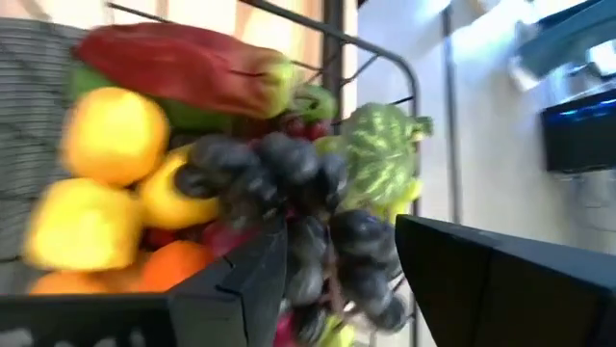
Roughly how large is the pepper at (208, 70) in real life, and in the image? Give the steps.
Real size ≈ 11.4 cm
Edge pixels: (86, 36), (291, 93)
Size in the image = sqrt((291 - 86)^2 + (93 - 36)^2) = 213 px
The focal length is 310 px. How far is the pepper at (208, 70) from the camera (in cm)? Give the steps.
Depth = focal length * real size / size in the image = 310 * 11.4 / 213 = 16.6 cm
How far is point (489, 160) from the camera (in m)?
1.967
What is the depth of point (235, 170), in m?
0.132
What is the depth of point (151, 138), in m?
0.160
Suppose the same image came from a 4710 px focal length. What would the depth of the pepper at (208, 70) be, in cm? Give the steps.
Depth = focal length * real size / size in the image = 4710 * 11.4 / 213 = 252.1 cm
